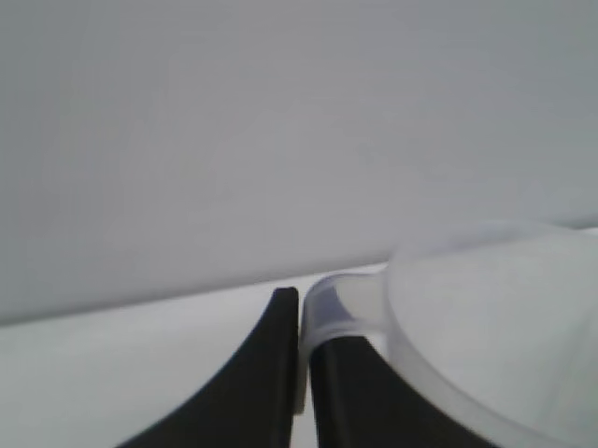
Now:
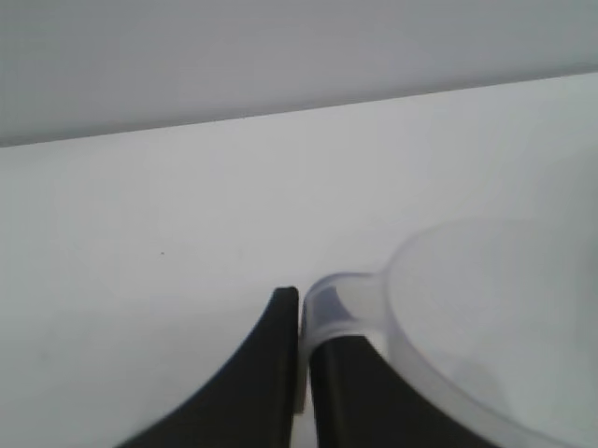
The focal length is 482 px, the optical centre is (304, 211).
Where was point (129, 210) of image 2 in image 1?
[115, 403]
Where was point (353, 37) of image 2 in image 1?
[326, 215]
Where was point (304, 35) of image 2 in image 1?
[280, 217]
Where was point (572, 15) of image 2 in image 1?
[534, 183]
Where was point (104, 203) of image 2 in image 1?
[94, 395]
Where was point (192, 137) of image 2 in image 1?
[178, 311]
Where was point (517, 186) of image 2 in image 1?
[468, 382]
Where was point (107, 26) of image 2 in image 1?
[103, 228]
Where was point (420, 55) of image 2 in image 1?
[391, 223]
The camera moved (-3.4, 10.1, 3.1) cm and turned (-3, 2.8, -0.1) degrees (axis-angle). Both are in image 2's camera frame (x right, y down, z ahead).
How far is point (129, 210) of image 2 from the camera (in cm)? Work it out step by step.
Match in image 1: (115, 403)
Lens distortion: small
Corrected for the turn = (115, 403) rotated by (3, -2.8, 0.1) degrees = (91, 378)
Shift in y = 378 - 210 = 168 px
Pixels from centre = 378 - 211 = 167 px
Depth = (focal length * move down - pixels from centre * move ahead) / shift = (482 * 10.1 - 167 * 3.1) / 168 = (4868.2 - 517.7) / 168 = 4350.5 / 168 = 25.9 cm
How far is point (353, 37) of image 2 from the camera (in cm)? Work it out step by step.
Match in image 1: (326, 215)
Lens distortion: small
Corrected for the turn = (326, 215) rotated by (3, -2.8, 0.1) degrees = (302, 190)
Shift in y = 190 - 37 = 153 px
Pixels from centre = 190 - 211 = -21 px
Depth = (focal length * move down - pixels from centre * move ahead) / shift = (482 * 10.1 - (-21) * 3.1) / 153 = (4868.2 - (-65.1)) / 153 = 4933.3 / 153 = 32.2 cm
